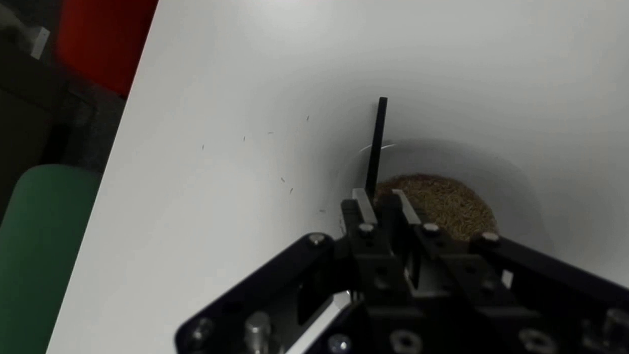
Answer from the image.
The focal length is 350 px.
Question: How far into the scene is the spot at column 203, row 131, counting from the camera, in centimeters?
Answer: 50.0

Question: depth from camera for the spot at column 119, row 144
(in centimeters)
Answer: 53.2

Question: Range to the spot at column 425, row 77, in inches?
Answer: 17.3

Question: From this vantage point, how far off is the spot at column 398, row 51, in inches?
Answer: 18.1

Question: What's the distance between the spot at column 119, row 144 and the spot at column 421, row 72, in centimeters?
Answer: 45.5

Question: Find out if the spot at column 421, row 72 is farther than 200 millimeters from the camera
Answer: yes

